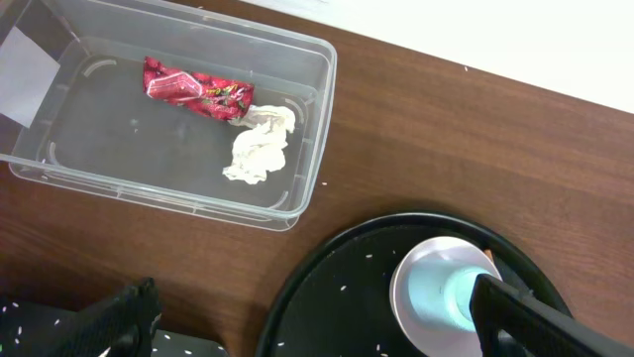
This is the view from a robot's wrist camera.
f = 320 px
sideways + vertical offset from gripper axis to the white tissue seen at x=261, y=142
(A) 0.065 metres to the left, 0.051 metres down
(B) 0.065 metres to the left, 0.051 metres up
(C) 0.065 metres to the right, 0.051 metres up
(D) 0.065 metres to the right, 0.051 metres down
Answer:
(A) 0.065 metres to the left, 0.051 metres down
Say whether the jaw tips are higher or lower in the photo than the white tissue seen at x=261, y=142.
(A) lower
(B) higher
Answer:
(A) lower
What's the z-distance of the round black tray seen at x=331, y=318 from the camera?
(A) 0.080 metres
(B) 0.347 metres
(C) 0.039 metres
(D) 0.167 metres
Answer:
(B) 0.347 metres
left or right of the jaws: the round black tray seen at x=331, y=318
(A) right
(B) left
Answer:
(A) right
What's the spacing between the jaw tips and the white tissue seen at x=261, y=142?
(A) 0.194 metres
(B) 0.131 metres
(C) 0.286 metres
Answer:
(C) 0.286 metres
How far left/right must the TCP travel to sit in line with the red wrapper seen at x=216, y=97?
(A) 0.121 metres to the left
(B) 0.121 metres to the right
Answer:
(A) 0.121 metres to the left
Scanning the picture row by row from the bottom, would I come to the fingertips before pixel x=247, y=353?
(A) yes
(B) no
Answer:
(B) no
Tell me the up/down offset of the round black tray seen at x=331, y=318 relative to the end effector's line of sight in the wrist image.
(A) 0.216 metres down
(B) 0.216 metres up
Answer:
(A) 0.216 metres down
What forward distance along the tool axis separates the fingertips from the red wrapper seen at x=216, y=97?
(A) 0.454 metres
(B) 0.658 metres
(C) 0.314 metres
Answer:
(C) 0.314 metres
